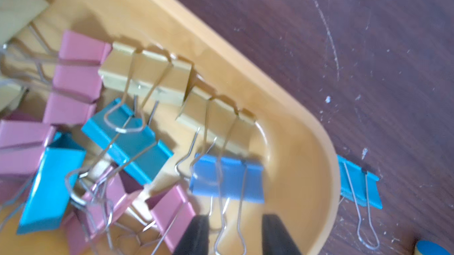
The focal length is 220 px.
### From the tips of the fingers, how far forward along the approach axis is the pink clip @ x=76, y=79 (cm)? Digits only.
6.7

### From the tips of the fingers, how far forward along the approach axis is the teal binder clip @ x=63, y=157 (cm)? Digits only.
4.4

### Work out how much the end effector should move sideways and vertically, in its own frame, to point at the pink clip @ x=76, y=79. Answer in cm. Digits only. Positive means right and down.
-9.3, -3.7

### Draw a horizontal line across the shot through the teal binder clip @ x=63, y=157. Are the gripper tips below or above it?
below

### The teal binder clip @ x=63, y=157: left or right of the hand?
left

